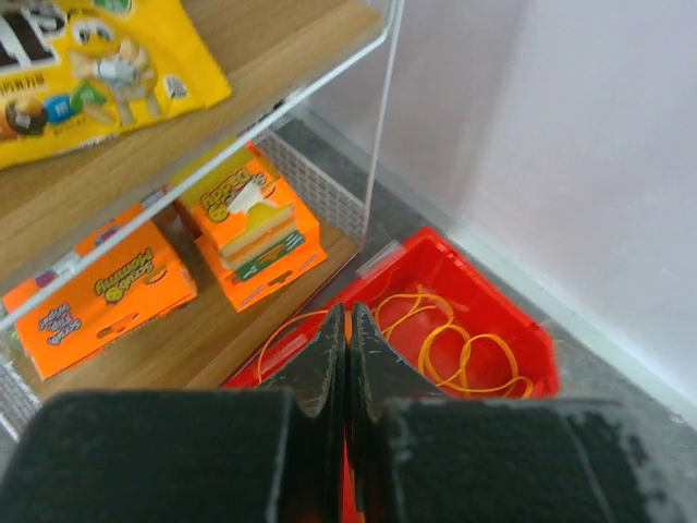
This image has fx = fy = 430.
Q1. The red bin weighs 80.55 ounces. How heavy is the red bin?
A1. The red bin weighs 80.55 ounces.

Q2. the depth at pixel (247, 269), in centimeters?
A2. approx. 36.8 cm

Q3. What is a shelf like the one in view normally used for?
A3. Storing or displaying items

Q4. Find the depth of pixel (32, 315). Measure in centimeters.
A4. approx. 27.0 cm

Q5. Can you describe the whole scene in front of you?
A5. On the left is a shelf unit with wooden boards and a white wire frame, with a yellow candy bag on the upper board and orange boxes on the lower one. A red plastic bin with a loose yellow cord sits on the grey floor next to it, near a plain pale wall. Your dark gripper jaws reach in from the bottom of the view.

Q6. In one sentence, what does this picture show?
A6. A wooden shelf unit holding packaged sweets stands beside a red bin with a yellow cord in it, seen past the dark jaws of a gripper.

